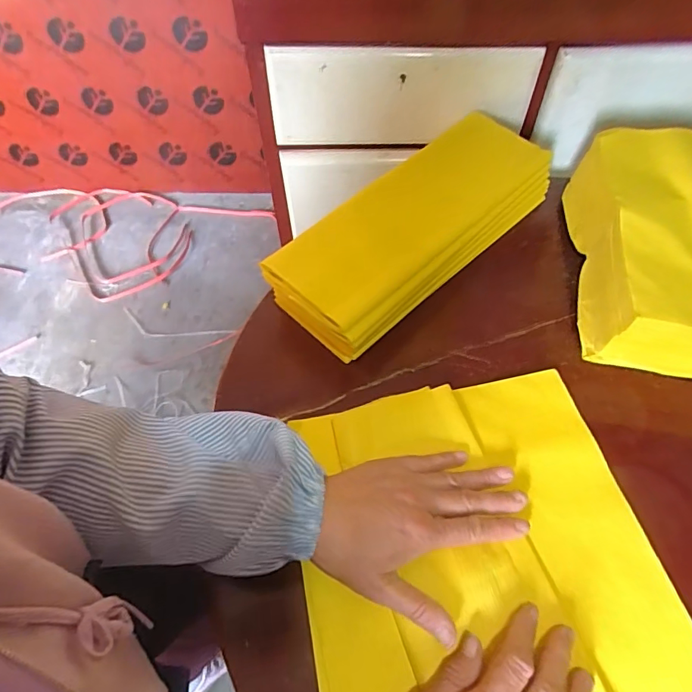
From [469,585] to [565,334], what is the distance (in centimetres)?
27.4

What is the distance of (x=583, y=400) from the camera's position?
450 millimetres

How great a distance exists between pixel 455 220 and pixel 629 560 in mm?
337

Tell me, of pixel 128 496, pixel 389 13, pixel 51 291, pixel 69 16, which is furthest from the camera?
pixel 51 291

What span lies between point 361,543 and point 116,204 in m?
1.37

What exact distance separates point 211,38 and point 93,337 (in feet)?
2.33

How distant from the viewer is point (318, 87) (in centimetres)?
60.0

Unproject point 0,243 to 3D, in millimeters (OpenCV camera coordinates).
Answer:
(-944, -281, 1298)

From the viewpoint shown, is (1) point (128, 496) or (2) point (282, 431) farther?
(2) point (282, 431)

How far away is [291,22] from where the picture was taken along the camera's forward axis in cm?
53.9

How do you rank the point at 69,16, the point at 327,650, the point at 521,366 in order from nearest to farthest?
the point at 327,650
the point at 521,366
the point at 69,16

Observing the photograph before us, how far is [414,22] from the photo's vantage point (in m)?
0.54

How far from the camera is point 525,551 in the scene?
0.37 metres

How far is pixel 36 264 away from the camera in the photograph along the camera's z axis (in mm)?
1243

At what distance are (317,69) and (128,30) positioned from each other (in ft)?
2.25

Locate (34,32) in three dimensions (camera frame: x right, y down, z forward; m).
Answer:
(-0.674, -0.679, 1.029)

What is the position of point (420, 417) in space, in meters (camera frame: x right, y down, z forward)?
(0.067, 0.064, 0.428)

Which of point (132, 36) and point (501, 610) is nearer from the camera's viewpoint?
point (501, 610)

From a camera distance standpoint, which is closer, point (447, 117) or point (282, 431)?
point (282, 431)

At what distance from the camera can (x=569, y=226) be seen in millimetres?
565

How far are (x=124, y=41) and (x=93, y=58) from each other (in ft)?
0.33

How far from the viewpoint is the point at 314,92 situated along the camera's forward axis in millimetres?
605

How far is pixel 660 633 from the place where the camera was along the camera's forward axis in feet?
1.12
